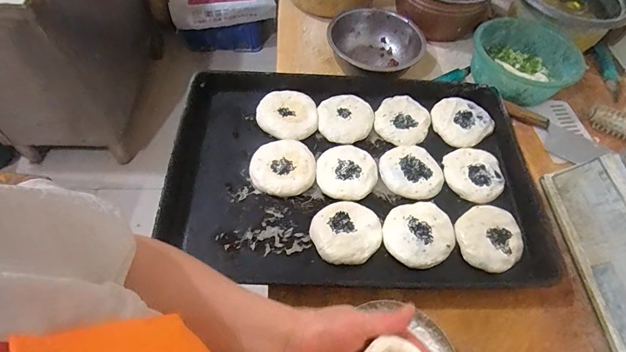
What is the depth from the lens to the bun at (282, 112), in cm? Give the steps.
Edges: (255, 115), (318, 115)
Actual span across the line of sight ≈ 11.6 cm
Apparent span = 318 - 255 = 63 px
Focal length ≈ 370 px
Depth = focal length · actual span / apparent span = 370 · 11.6 / 63 = 68.1 cm
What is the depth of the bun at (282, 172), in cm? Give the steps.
Edges: (248, 168), (316, 168)
Actual span across the line of sight ≈ 11.5 cm
Apparent span = 316 - 248 = 68 px
Depth = focal length · actual span / apparent span = 370 · 11.5 / 68 = 62.6 cm
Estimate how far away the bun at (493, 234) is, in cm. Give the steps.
Edges: (456, 239), (522, 239)
Actual span across the line of sight ≈ 10.5 cm
Apparent span = 522 - 456 = 66 px
Depth = focal length · actual span / apparent span = 370 · 10.5 / 66 = 58.9 cm
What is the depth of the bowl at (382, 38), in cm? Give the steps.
Edges: (327, 41), (426, 41)
Actual span across the line of sight ≈ 20.8 cm
Apparent span = 426 - 327 = 99 px
Depth = focal length · actual span / apparent span = 370 · 20.8 / 99 = 77.7 cm
